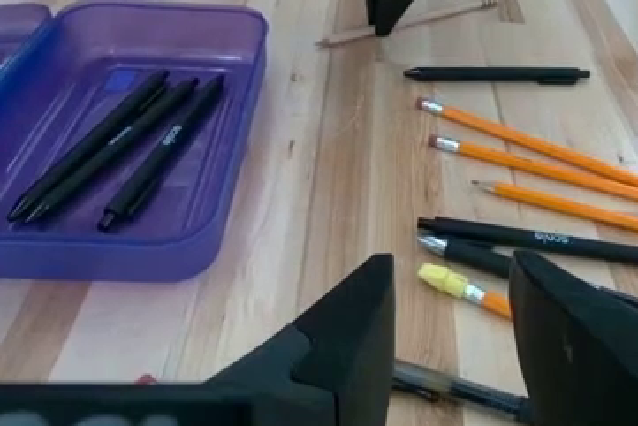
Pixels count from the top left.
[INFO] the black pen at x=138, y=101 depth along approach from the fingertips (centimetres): 25.4
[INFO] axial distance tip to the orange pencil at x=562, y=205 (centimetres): 21.2
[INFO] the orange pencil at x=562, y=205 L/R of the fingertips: right
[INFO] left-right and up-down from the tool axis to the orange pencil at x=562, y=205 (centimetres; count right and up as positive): 8.0, -7.3
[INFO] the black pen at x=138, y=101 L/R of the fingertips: left
